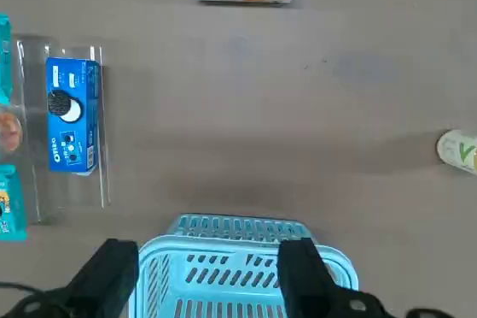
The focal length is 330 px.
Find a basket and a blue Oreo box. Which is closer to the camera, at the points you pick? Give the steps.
Basket: at (206, 289), depth ~ 65.5 cm
Blue Oreo box: at (72, 78), depth ~ 49.4 cm
Depths: 49.4 < 65.5
Closer to the camera: blue Oreo box
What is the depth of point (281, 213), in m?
0.63
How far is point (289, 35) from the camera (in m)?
0.57
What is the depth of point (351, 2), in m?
0.56
